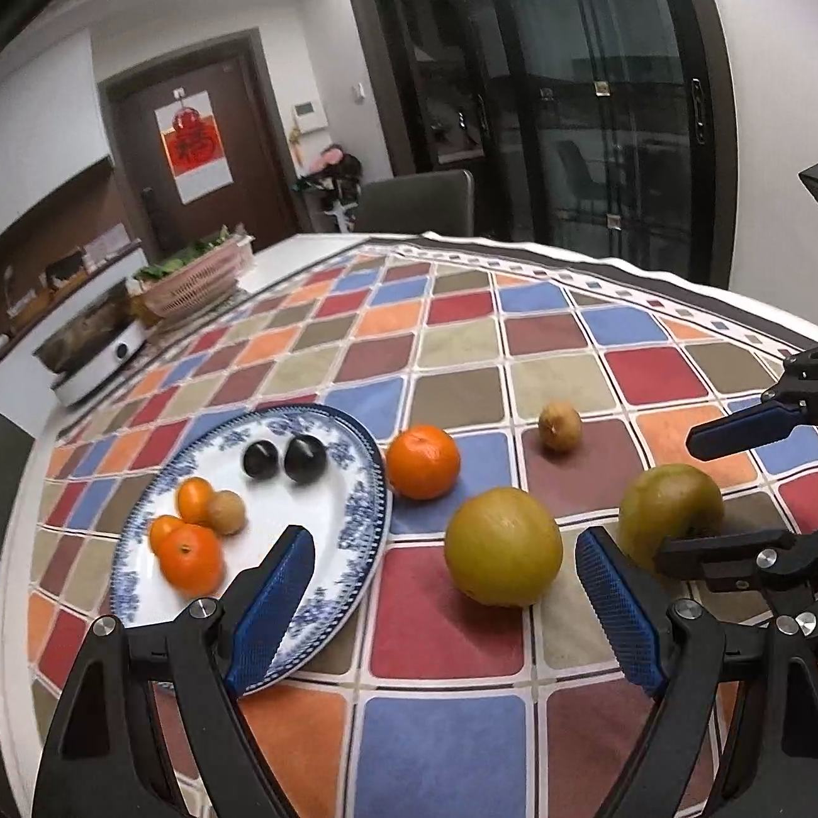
> Which is closer to where the photo was taken from, the large yellow round fruit located at x=503, y=540 or the small brown fruit located at x=559, y=421?
the large yellow round fruit
> How much distance lies between the blue-and-white plate located at x=346, y=509 and the large yellow round fruit located at x=503, y=540, point to point in cm?
10.1 centimeters
> Before I pick it up, is the small brown fruit located at x=559, y=421 wider than 5 centimeters? (Y/N)
N
> Does the orange located at x=423, y=455 surpass 1.6 centimeters in width? (Y/N)
Y
> How far does the camera sit from the orange located at x=423, y=455 in cm?
19.4 centimeters
